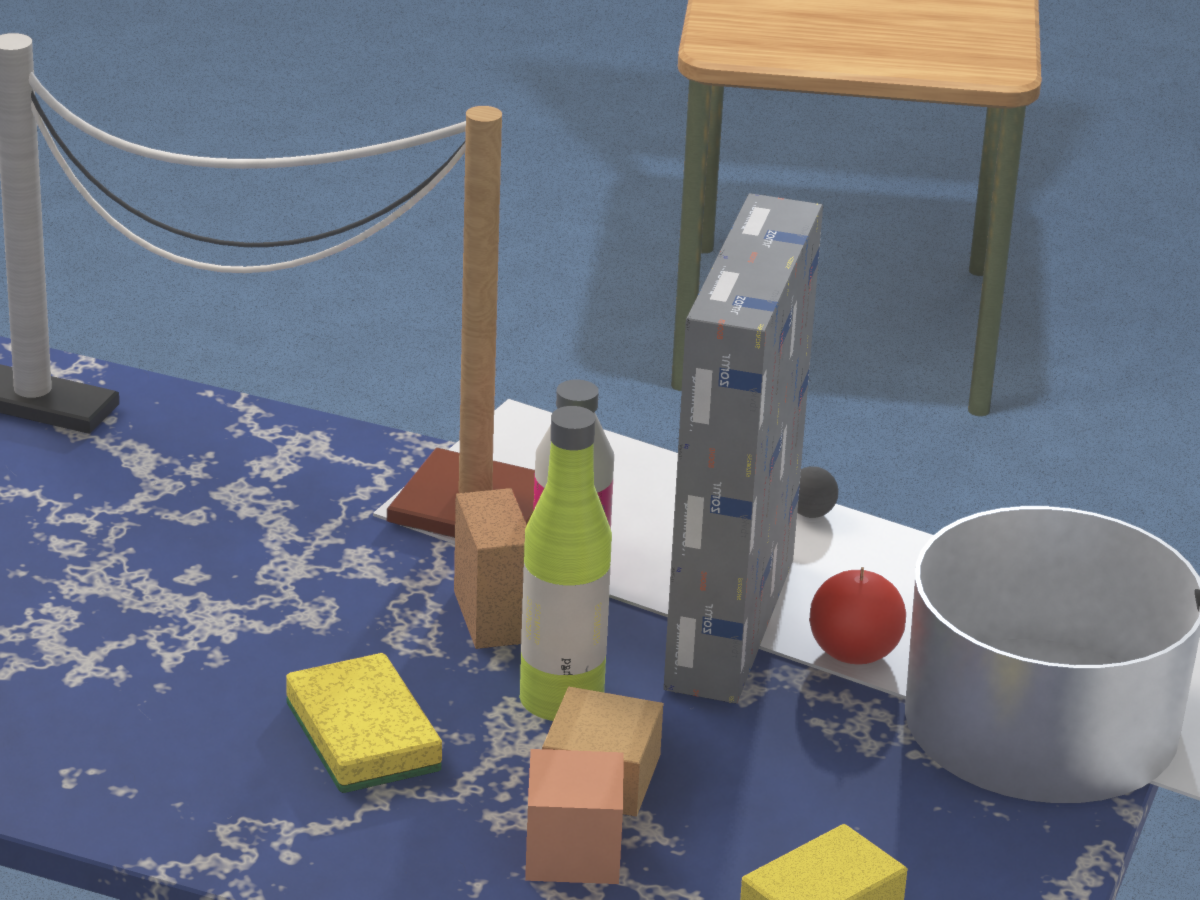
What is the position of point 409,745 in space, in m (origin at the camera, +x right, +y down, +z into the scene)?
(-0.129, 0.201, 2.202)

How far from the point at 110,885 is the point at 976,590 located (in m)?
0.656

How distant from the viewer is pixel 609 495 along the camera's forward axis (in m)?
2.346

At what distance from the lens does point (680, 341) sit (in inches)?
161.83

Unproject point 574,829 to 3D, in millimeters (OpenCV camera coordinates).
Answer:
(-17, 246, 2102)

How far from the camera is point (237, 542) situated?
2.454 m

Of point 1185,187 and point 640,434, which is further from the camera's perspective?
point 1185,187

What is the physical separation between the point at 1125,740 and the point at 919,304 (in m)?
2.211

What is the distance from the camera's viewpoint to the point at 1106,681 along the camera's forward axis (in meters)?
2.160

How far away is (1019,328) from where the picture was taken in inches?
170.22

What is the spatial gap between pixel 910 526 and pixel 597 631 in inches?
66.47

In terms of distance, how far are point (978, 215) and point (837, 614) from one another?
216.6cm

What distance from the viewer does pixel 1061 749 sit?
7.178ft

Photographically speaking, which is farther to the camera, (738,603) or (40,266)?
(40,266)

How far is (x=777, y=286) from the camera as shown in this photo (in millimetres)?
2192

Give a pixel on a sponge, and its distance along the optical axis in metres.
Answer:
(363, 722), 2.222 metres

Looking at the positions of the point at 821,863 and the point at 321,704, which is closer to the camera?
the point at 821,863

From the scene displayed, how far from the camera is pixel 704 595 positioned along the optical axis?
7.404ft
